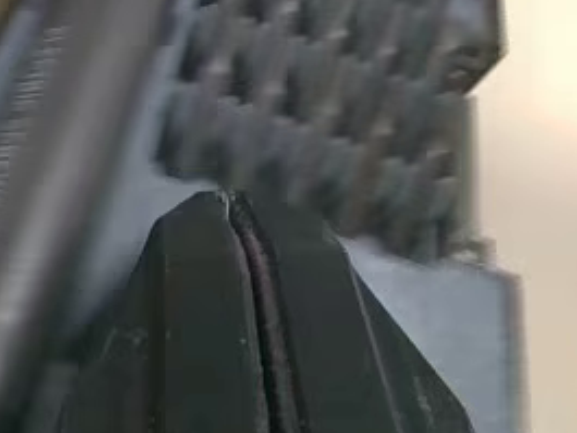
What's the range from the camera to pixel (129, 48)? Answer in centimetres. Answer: 11.6cm.
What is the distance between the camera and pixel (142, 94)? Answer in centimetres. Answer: 11.4cm.
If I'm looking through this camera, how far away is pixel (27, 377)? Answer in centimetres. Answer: 8.3cm.
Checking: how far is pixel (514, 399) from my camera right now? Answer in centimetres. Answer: 11.4cm.
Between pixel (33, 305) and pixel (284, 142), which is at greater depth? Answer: Pixel (284, 142).
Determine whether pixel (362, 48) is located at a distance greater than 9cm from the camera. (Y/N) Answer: Y.
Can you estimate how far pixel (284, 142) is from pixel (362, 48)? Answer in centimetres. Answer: 2.8cm.
